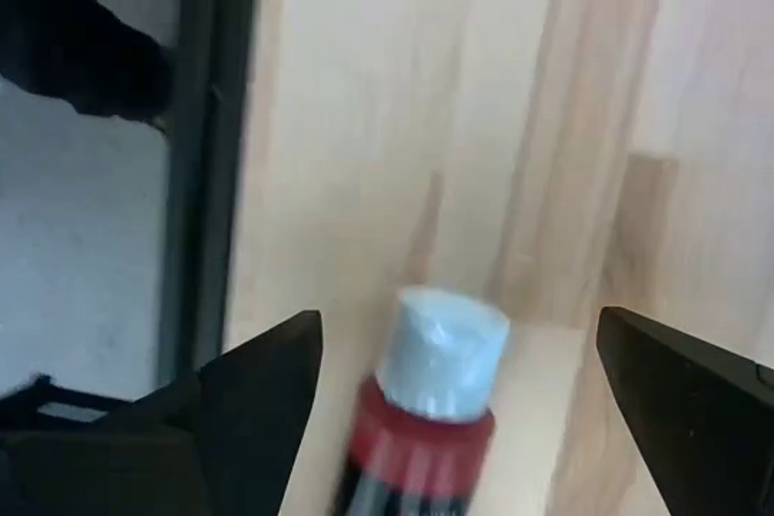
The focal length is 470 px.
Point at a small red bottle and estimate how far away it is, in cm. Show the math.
Position in the image: (422, 435)
Edge pixels: (358, 396), (493, 426)
Apparent span = sqrt((493 - 358)^2 + (426 - 396)^2) = 138 px
Actual span ≈ 3.2 cm
Depth = focal length * actual span / apparent span = 470 * 3.2 / 138 = 10.9 cm
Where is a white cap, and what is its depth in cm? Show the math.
Position in the image: (437, 370)
Edge pixels: (391, 342), (496, 370)
Apparent span = sqrt((496 - 391)^2 + (370 - 342)^2) = 109 px
Actual span ≈ 2.5 cm
Depth = focal length * actual span / apparent span = 470 * 2.5 / 109 = 10.8 cm
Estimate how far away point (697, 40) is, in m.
0.108
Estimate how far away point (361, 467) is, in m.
0.105
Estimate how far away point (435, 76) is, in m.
0.114
